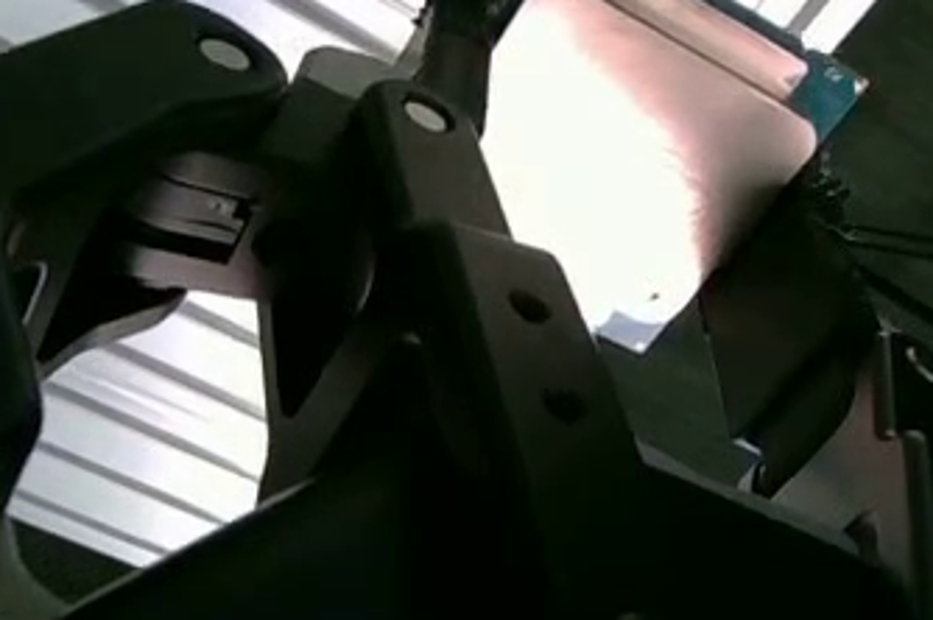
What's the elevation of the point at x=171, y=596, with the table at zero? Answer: roughly 13.7 inches
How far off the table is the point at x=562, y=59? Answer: roughly 10.4 inches
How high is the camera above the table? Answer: roughly 15.3 inches
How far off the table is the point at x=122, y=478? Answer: roughly 0.0 inches
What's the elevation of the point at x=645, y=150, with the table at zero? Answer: roughly 10.4 inches
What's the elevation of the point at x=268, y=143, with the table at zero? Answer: roughly 11.8 inches
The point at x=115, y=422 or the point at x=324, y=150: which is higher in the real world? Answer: the point at x=324, y=150
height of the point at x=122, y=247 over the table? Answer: roughly 12.1 inches
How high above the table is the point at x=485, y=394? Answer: roughly 13.0 inches
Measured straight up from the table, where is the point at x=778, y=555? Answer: roughly 13.0 inches
